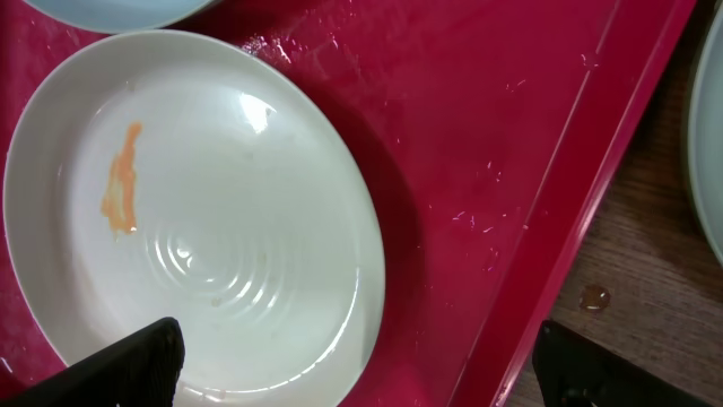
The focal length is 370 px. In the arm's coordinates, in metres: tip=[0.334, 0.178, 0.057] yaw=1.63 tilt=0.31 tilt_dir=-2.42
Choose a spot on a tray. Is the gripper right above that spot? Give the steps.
Tray: at (480, 96)
Where the gripper would land: (386, 263)
Error right in the picture ≈ 0.033 m
Error up in the picture ≈ 0.065 m
Picture right, in the arm's axes = (cos(yaw), sin(yaw)) = (cos(1.63), sin(1.63)) = (-0.059, 0.998)
Picture up, in the arm's axes = (-sin(yaw), cos(yaw)) = (-0.998, -0.059)
Move = error right * picture right + error up * picture up = 0.033 * (-0.059, 0.998) + 0.065 * (-0.998, -0.059) = (-0.067, 0.029) m
New position = tip + move = (0.334, 0.178) + (-0.067, 0.029) = (0.267, 0.207) m
Distance to move = sqrt((-0.067)^2 + 0.029^2) = 0.073 m
Lined up (within 0.02 m)? 0.073 >= 0.02, so no
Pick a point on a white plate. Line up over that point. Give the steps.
White plate: at (250, 258)
Where the gripper would land: (386, 263)
Error right in the picture ≈ -0.062 m
Error up in the picture ≈ -0.003 m
Picture right, in the arm's axes = (cos(yaw), sin(yaw)) = (cos(1.63), sin(1.63)) = (-0.059, 0.998)
Picture up, in the arm's axes = (-sin(yaw), cos(yaw)) = (-0.998, -0.059)
Move = error right * picture right + error up * picture up = -0.062 * (-0.059, 0.998) + (-0.003) * (-0.998, -0.059) = (0.007, -0.062) m
New position = tip + move = (0.334, 0.178) + (0.007, -0.062) = (0.341, 0.116) m
Distance to move = sqrt(0.007^2 + (-0.062)^2) = 0.062 m
Lined up before the move (within 0.02 m)? 0.062 >= 0.02, so no
